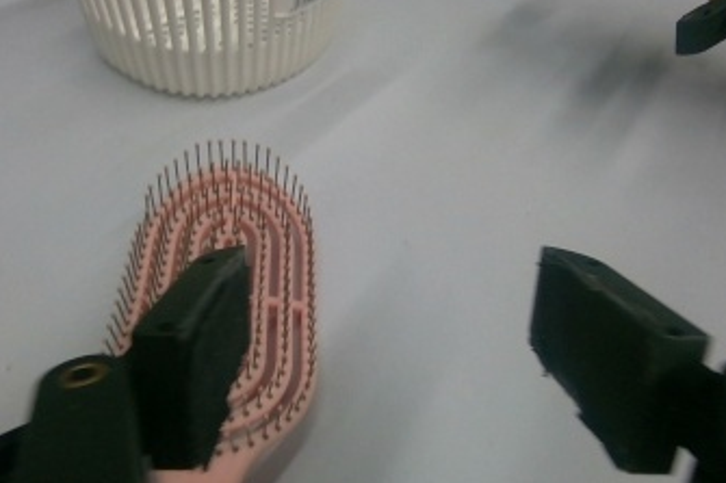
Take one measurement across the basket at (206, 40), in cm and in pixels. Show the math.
Physical size ≈ 12.4 cm
Opposite edges: (94, 43), (323, 43)
Size in the image = 323 - 94 = 229 px
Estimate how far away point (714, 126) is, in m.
0.329
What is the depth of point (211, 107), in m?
0.258
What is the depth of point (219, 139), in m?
0.246
